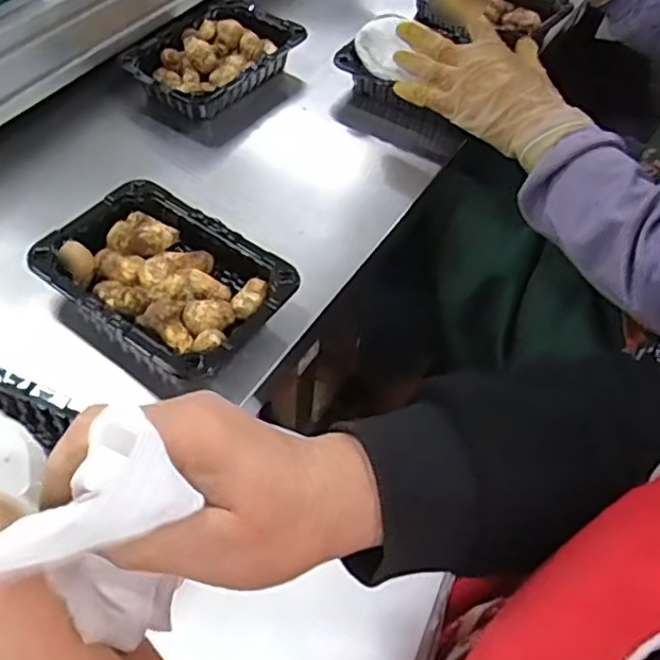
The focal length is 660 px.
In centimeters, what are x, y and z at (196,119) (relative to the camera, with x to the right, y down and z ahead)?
(-14.1, -22.3, 67.1)

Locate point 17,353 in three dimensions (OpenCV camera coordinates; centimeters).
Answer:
(-30.8, 2.1, 64.8)

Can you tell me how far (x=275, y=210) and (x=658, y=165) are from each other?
0.367 meters

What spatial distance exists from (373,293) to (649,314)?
36.1cm

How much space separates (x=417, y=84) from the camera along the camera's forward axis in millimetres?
635

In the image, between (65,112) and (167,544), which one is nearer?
(167,544)

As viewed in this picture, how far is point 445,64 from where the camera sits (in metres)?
0.607

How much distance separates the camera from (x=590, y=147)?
523mm

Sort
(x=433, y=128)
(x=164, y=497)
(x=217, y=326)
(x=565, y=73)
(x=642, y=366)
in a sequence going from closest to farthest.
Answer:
(x=164, y=497), (x=642, y=366), (x=217, y=326), (x=433, y=128), (x=565, y=73)

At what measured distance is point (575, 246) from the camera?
525 mm

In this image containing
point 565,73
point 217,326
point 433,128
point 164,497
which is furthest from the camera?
point 565,73

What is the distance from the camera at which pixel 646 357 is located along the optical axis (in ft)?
1.114

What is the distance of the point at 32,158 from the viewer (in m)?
0.616

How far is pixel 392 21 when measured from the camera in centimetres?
64.8

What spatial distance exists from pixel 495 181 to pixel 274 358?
32.6 cm

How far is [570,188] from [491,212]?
14.9cm

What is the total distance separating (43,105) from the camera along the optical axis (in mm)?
641

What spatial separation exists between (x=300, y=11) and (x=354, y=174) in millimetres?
534

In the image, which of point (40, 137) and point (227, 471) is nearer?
point (227, 471)

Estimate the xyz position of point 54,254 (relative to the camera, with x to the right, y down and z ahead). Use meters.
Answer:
(-0.217, -0.060, 0.510)

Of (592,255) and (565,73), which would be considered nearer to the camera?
(592,255)

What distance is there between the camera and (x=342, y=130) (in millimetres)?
675

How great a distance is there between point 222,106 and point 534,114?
0.317 meters
